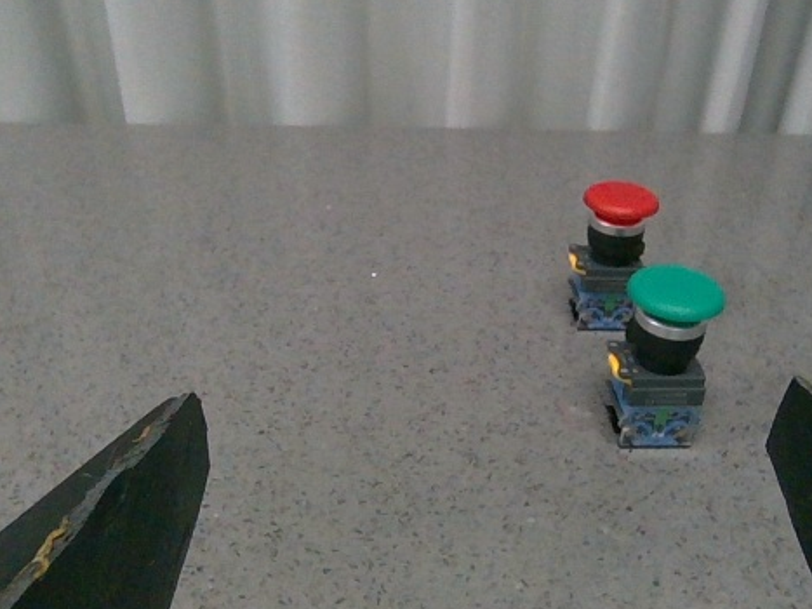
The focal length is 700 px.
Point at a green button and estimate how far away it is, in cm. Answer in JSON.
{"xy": [680, 296], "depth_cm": 27.5}
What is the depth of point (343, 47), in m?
0.663
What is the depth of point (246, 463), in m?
0.294
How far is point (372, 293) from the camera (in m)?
0.413
